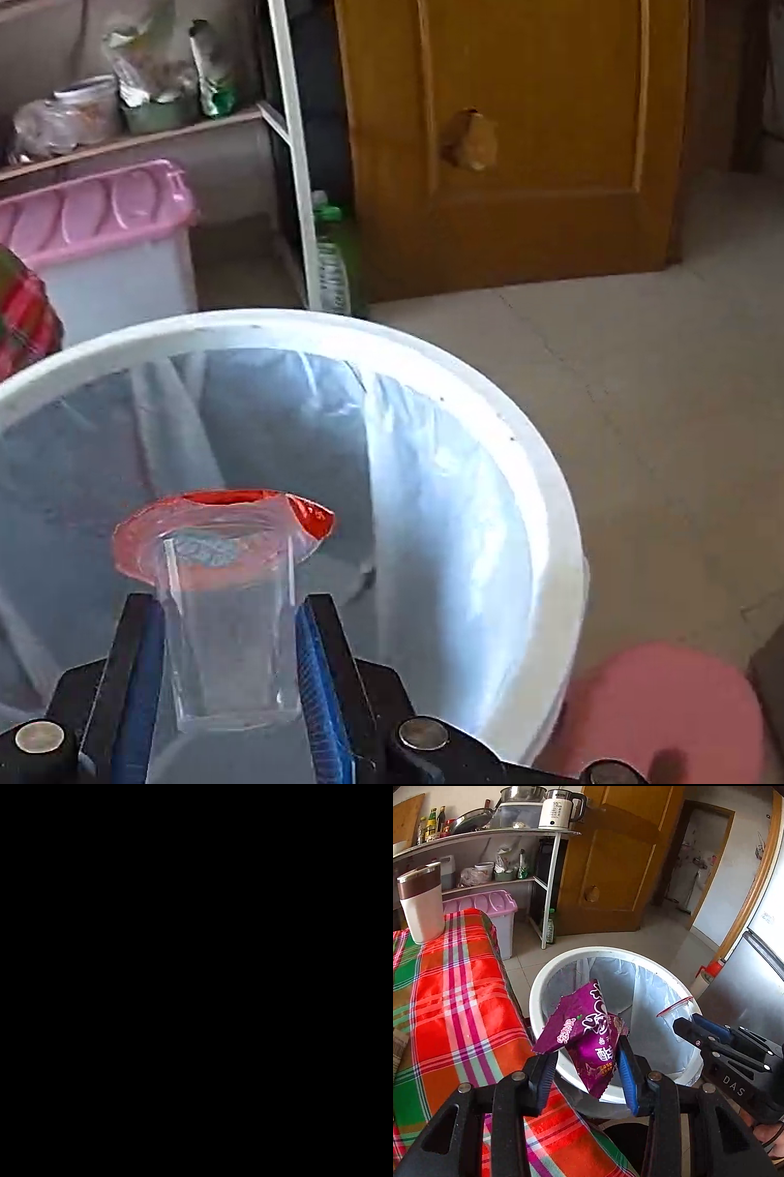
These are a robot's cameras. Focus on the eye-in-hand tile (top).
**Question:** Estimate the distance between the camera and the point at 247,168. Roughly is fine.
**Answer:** 130 cm

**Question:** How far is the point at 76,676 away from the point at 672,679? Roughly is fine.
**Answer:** 54 cm

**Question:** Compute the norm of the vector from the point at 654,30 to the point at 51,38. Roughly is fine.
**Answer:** 123 cm

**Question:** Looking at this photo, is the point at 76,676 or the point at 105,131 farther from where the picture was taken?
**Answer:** the point at 105,131

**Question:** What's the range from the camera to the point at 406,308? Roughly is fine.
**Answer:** 128 cm

